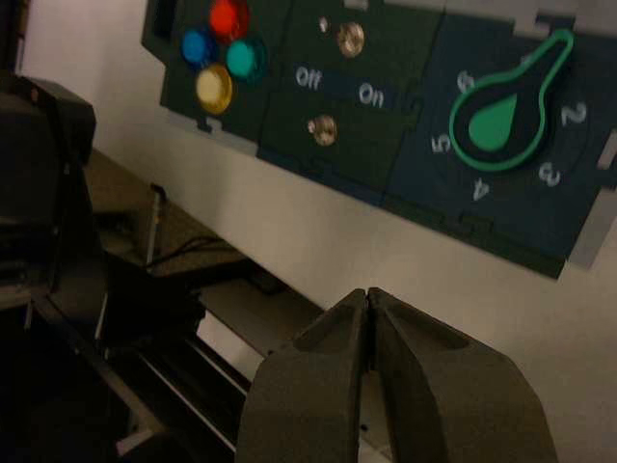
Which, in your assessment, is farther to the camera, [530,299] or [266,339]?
[266,339]

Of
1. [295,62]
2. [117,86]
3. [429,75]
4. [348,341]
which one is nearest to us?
[348,341]

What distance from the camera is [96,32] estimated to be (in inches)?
20.62

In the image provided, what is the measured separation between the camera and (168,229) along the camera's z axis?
0.479m

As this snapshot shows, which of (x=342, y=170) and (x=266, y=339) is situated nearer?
(x=342, y=170)

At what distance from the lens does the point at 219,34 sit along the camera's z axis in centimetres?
29.3

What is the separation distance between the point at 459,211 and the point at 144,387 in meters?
0.318

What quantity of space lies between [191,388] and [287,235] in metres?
0.169

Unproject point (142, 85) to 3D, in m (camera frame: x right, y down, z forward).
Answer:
(-0.187, -0.166, 0.481)

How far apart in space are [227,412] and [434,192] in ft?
0.940

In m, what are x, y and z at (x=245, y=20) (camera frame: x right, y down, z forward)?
(-0.041, -0.141, 0.278)

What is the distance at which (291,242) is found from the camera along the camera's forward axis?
1.241 feet

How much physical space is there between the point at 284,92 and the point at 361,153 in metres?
0.069

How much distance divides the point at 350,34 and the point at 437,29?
52 mm

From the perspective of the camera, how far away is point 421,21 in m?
0.209

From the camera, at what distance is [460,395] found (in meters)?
0.070

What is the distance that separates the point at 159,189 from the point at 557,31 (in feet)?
1.359

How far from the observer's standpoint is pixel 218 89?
0.956 feet

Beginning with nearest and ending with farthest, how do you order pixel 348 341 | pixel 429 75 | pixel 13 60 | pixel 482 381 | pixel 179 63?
pixel 482 381, pixel 348 341, pixel 429 75, pixel 179 63, pixel 13 60

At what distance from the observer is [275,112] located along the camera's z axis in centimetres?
27.0

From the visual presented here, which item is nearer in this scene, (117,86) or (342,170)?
(342,170)

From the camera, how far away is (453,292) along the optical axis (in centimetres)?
29.6

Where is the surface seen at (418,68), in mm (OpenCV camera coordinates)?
(59, -87, 212)
